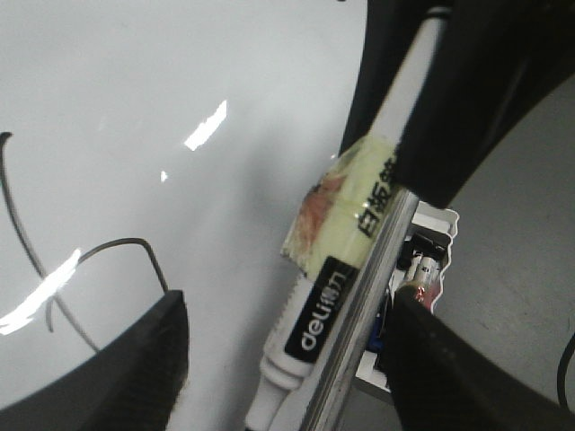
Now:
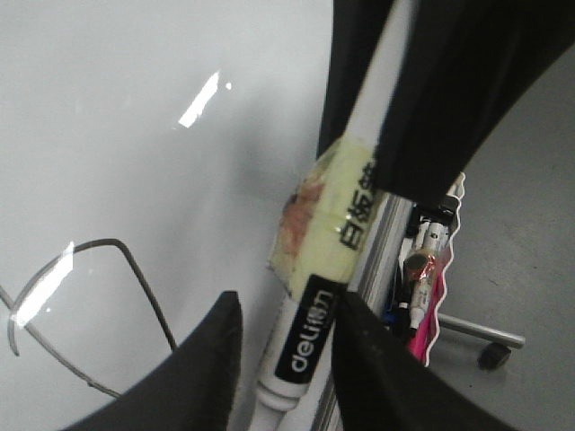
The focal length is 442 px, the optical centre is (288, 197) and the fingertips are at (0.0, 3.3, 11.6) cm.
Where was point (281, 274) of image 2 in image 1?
[297, 257]
